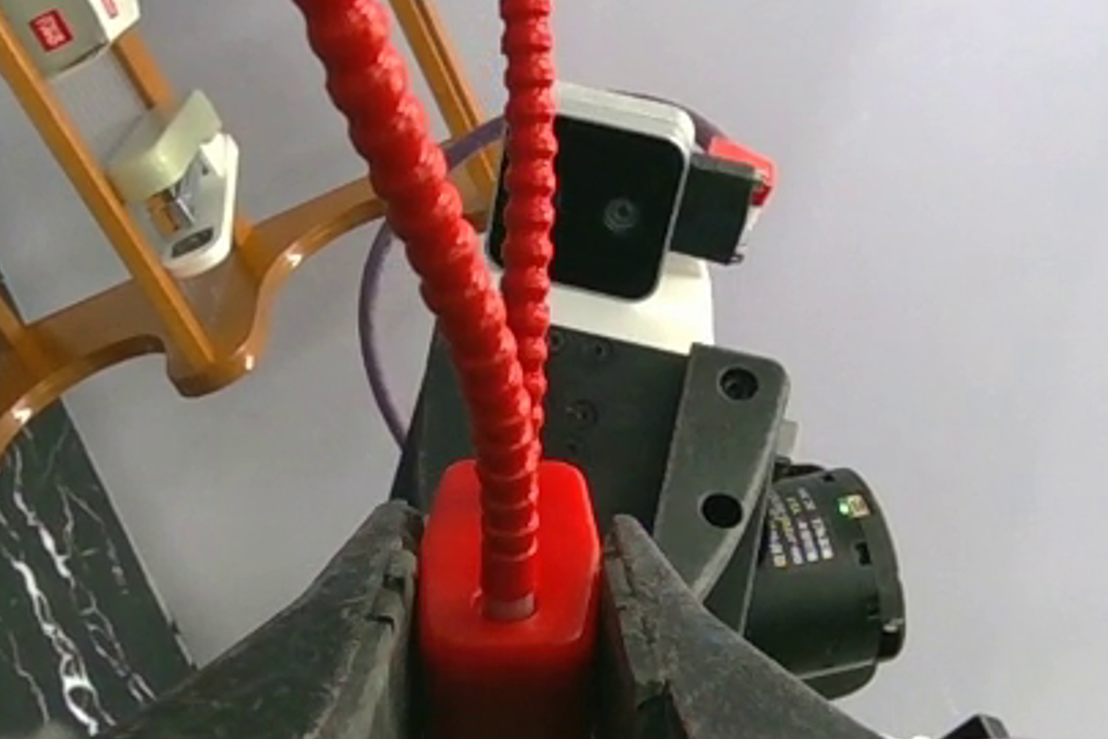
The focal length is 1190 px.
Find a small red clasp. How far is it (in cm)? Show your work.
Pixel: (504, 666)
Edges: (422, 659), (592, 659)
Size in pixels = 592 - 422 = 170 px
Actual size ≈ 1.6 cm
Distance = focal length · actual size / size in pixels = 1190 · 1.6 / 170 = 11.2 cm
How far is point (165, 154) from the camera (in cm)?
47.0
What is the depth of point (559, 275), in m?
0.276
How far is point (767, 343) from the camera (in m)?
0.709
